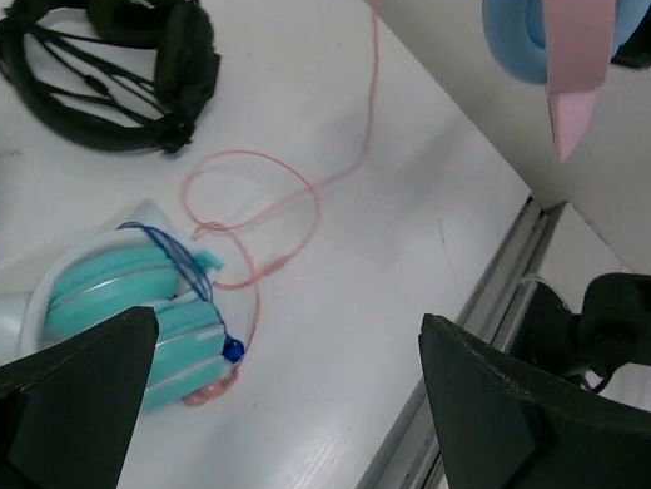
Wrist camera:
Side of the blue ear cup @ (511, 0) with respect to the end effector: left or right?
right
The headphones @ (135, 5), relative to the gripper: left side or right side?
left
Along the direction of approach, how far does the blue ear cup @ (511, 0) lie ahead of the tips? In inches, please. Leave out the unit.
6.9
